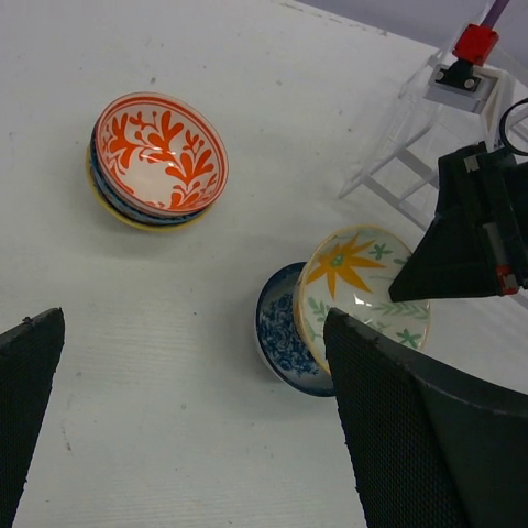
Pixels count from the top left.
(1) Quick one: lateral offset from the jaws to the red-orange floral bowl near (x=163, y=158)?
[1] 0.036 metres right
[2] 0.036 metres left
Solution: 2
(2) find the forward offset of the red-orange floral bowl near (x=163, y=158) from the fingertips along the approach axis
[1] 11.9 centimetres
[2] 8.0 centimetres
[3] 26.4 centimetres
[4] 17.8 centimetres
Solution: 3
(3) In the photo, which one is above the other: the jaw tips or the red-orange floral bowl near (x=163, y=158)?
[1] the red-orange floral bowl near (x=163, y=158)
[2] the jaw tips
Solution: 1
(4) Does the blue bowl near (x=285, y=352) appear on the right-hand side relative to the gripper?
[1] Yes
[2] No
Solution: 1
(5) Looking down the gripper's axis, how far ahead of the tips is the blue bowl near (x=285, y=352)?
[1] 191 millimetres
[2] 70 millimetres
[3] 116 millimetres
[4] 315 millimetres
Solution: 3
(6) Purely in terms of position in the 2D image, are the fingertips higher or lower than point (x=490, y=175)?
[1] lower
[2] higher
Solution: 1
